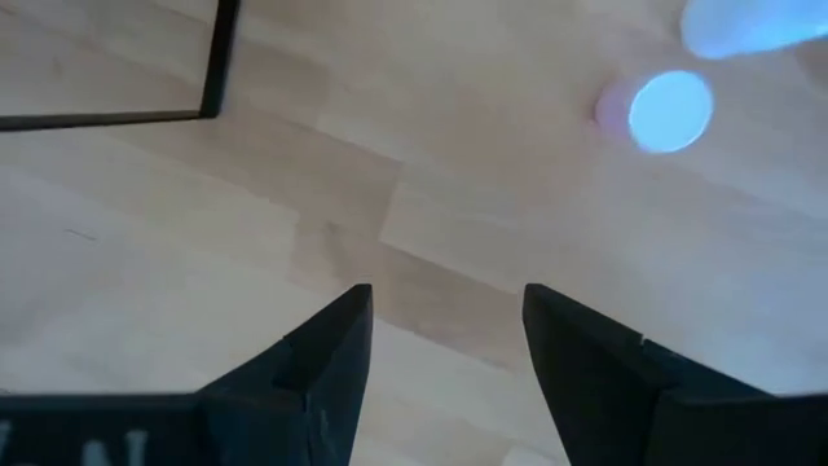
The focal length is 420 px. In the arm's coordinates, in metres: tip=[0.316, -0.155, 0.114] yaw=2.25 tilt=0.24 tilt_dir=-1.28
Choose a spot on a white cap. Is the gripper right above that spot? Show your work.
White cap: at (653, 109)
Spot straight below the gripper: (483, 203)
Gap right in the picture ≈ 0.060 m
Gap up in the picture ≈ 0.049 m
Picture right, in the arm's axes = (cos(yaw), sin(yaw)) = (cos(2.25), sin(2.25)) = (-0.628, 0.778)
Picture up, in the arm's axes = (-sin(yaw), cos(yaw)) = (-0.778, -0.628)
Move = gap right * picture right + gap up * picture up = 0.060 * (-0.628, 0.778) + 0.049 * (-0.778, -0.628) = (-0.076, 0.016) m
Goal = tip + move = (0.316, -0.155) + (-0.076, 0.016) = (0.240, -0.139) m
Distance to move = sqrt((-0.076)^2 + 0.016^2) = 0.078 m
Lined up (within 0.02 m)? 0.078 >= 0.02, so no
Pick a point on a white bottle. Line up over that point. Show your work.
White bottle: at (731, 27)
Spot straight below the gripper: (483, 203)
Gap right in the picture ≈ 0.091 m
Gap up in the picture ≈ 0.079 m
Picture right, in the arm's axes = (cos(yaw), sin(yaw)) = (cos(2.25), sin(2.25)) = (-0.628, 0.778)
Picture up, in the arm's axes = (-sin(yaw), cos(yaw)) = (-0.778, -0.628)
Move = gap right * picture right + gap up * picture up = 0.091 * (-0.628, 0.778) + 0.079 * (-0.778, -0.628) = (-0.119, 0.021) m
Goal = tip + move = (0.316, -0.155) + (-0.119, 0.021) = (0.197, -0.134) m
Distance to move = sqrt((-0.119)^2 + 0.021^2) = 0.121 m
Already lined up (within 0.02 m)? 0.121 >= 0.02, so no
